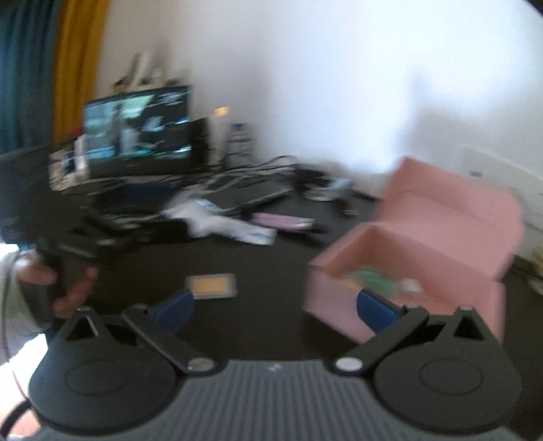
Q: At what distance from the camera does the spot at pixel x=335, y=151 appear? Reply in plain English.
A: The depth of the spot at pixel x=335, y=151 is 0.559 metres.
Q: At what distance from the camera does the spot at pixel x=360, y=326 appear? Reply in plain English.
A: The distance from the camera to the spot at pixel x=360, y=326 is 0.192 metres.
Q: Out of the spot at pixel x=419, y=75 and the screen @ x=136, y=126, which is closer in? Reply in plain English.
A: Between the spot at pixel x=419, y=75 and the screen @ x=136, y=126, the one that comes first in depth is the spot at pixel x=419, y=75.
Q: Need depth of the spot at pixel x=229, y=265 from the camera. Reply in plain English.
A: From the viewpoint of this photo, the spot at pixel x=229, y=265 is 0.302 metres away.
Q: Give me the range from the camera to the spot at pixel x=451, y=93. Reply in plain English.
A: The camera sees the spot at pixel x=451, y=93 at a depth of 0.330 metres.
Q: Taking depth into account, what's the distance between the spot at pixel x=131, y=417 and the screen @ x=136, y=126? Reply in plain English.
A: The straight-line distance between the spot at pixel x=131, y=417 and the screen @ x=136, y=126 is 0.733 metres.
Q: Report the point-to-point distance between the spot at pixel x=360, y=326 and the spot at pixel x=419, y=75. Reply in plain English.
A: distance from the spot at pixel x=360, y=326 to the spot at pixel x=419, y=75 is roughly 0.469 metres
